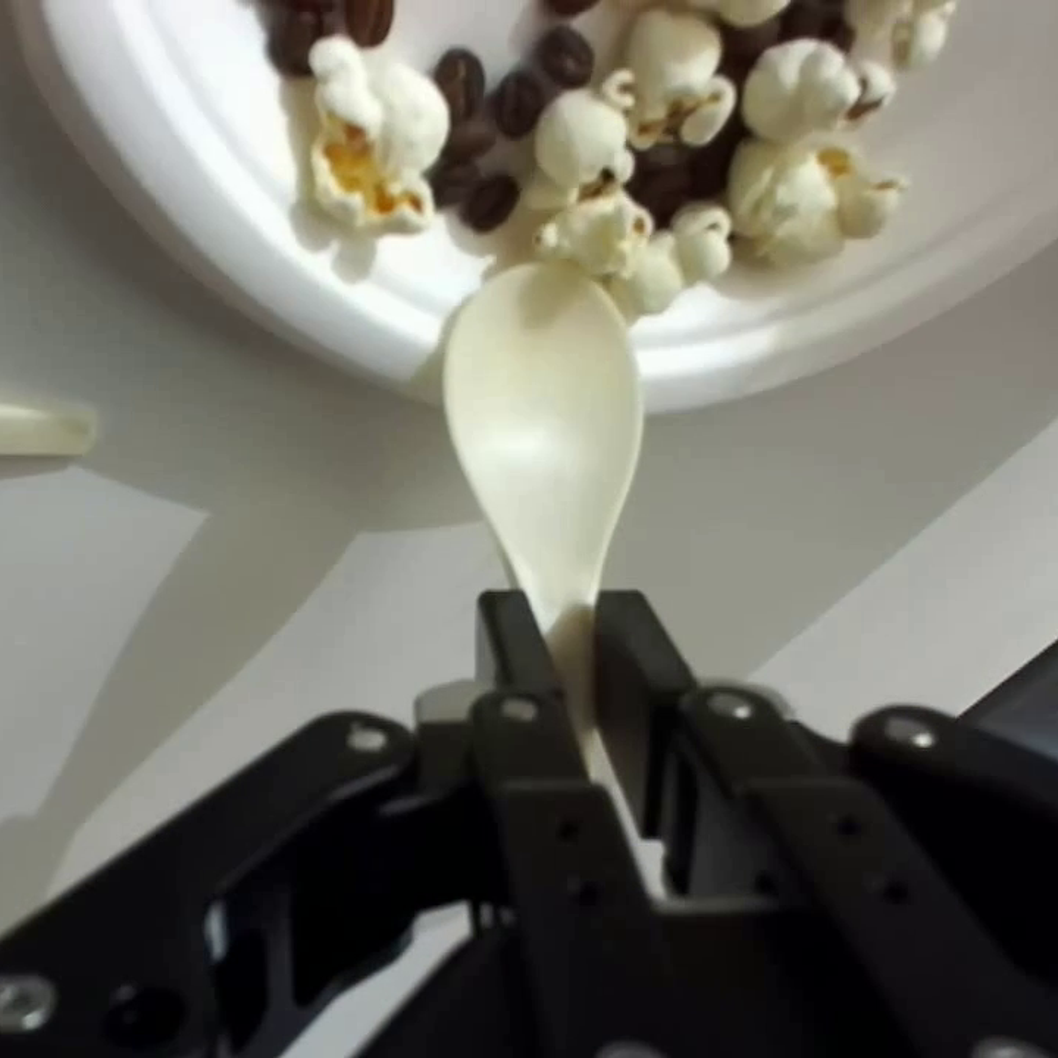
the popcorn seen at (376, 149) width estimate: 0.020 m
